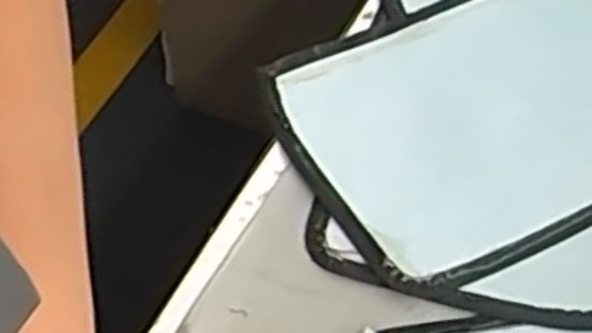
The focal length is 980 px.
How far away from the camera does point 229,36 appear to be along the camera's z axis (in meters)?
1.52

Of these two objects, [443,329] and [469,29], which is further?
[469,29]

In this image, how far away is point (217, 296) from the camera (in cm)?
43.5

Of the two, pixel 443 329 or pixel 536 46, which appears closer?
pixel 443 329

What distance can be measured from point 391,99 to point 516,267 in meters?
0.11

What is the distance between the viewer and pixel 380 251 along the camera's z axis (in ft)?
1.47

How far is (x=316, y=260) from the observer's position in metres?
0.45

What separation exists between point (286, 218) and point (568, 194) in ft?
0.43

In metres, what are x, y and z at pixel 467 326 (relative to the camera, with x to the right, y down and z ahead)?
(0.075, 0.070, 0.429)

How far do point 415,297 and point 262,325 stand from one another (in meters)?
0.07

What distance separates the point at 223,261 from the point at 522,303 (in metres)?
0.13

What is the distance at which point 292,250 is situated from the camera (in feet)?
1.49

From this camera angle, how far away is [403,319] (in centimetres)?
43.0

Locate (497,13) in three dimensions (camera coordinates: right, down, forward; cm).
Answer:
(10.7, -8.1, 53.4)

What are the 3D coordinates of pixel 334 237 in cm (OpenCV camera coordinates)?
(1.8, 3.3, 45.5)

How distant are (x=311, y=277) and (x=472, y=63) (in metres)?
0.15

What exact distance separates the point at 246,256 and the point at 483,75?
0.520ft

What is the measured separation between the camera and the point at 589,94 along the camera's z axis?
0.50 meters

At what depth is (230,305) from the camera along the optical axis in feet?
1.42

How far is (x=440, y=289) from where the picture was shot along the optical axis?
43.9 cm
